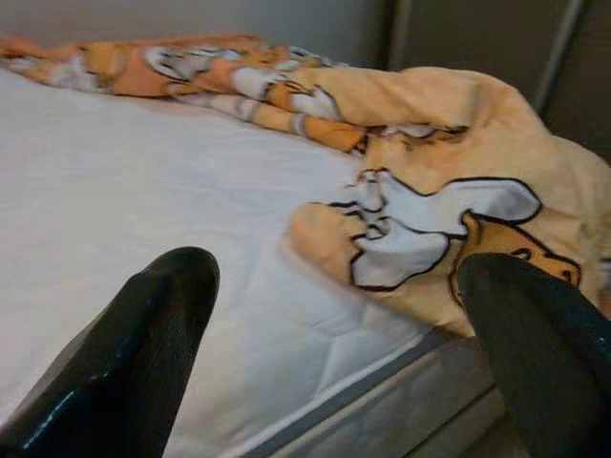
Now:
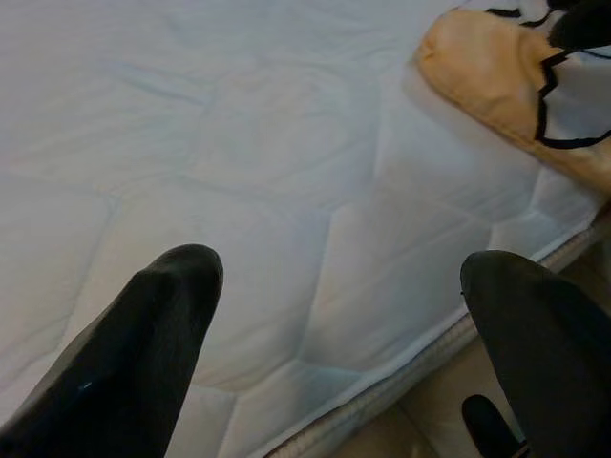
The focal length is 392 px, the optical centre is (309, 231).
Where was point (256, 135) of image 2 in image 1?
hidden
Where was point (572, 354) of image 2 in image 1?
on the gripper
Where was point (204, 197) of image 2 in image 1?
hidden
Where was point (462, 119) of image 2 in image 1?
[310, 268]
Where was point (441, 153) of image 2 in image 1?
[292, 289]
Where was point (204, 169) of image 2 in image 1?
hidden
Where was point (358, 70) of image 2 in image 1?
[249, 238]
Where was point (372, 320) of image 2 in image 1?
[226, 400]
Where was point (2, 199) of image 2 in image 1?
out of view
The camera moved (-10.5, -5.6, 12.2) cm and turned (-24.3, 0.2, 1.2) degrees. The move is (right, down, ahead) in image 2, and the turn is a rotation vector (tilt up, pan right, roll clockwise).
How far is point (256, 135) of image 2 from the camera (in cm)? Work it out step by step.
Same point in image 1: hidden, so can't triangulate
Depth by eye ≈ 24.6 cm
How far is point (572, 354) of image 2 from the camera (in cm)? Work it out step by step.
Same point in image 1: it moves with the camera, so can't triangulate
Depth by eye ≈ 6.2 cm
